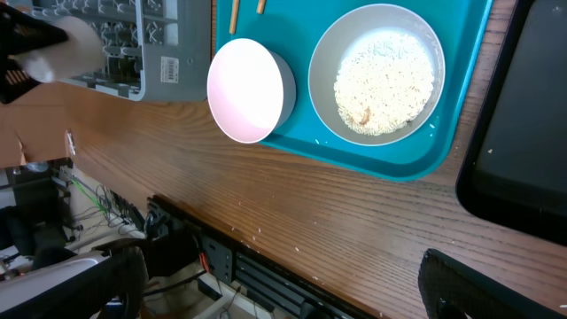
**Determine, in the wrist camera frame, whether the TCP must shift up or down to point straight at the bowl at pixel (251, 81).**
up

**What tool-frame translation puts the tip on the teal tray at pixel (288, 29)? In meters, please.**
0.007 to the right, then 0.069 up, then 0.299 forward

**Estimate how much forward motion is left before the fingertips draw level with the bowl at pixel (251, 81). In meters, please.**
0.292

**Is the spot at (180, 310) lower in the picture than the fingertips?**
yes

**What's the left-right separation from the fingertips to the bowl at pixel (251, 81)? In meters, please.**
0.039 to the left

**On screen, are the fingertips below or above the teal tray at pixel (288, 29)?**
below

